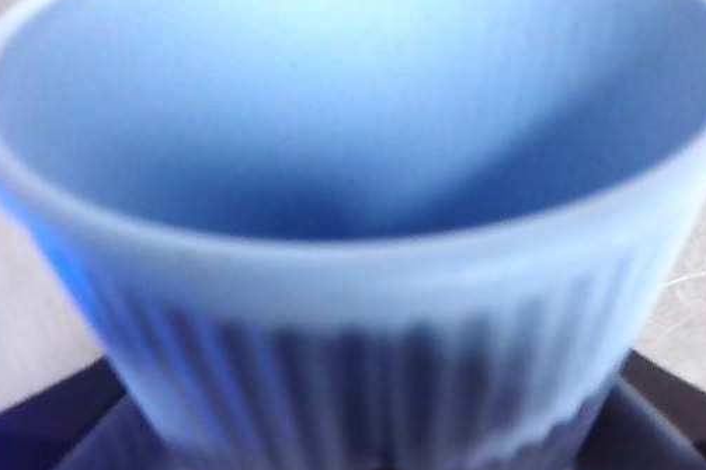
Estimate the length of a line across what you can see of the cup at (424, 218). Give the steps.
True size ≈ 6.0 cm
Edge pixels: (16, 218), (695, 218)
Apparent size = 695 − 16 = 679 px
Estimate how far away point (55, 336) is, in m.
0.196
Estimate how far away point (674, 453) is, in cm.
7.1
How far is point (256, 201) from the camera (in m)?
0.118
